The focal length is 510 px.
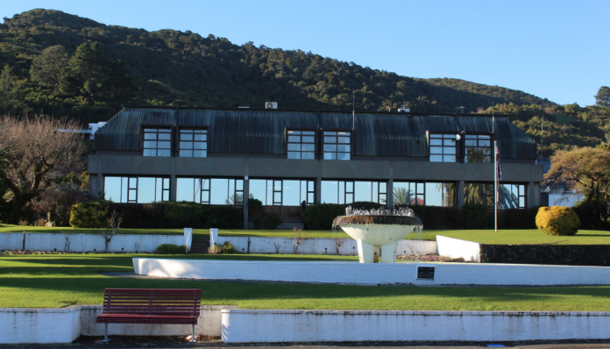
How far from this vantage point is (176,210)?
103 ft

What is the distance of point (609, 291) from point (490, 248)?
23.7 ft

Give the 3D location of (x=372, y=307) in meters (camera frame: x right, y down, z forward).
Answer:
(1.23, 2.41, 9.26)

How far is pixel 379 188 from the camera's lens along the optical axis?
116 ft

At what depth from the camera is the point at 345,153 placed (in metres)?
35.4

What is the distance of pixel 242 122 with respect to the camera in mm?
35781

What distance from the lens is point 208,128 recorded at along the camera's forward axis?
34906 millimetres

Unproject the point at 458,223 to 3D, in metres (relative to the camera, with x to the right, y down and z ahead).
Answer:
(10.02, 3.17, 33.28)

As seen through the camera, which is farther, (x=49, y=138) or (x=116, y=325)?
(x=49, y=138)

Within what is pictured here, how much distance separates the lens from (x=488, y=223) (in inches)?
1323

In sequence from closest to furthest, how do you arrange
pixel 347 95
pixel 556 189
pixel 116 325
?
pixel 116 325
pixel 556 189
pixel 347 95

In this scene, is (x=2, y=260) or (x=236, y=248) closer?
(x=2, y=260)

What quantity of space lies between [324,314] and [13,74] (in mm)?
71198

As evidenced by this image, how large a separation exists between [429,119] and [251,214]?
48.1 ft

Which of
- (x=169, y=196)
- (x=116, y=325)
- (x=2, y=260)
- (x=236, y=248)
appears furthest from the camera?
(x=169, y=196)

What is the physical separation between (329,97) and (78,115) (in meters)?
34.8

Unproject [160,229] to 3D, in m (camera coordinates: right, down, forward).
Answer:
(-8.01, 3.04, 28.41)

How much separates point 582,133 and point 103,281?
80548 millimetres

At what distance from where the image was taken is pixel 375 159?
35.5m

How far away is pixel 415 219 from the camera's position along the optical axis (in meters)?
15.2

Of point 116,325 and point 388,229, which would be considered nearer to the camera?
point 116,325

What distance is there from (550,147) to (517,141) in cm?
3664

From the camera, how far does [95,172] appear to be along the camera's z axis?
33.4 metres
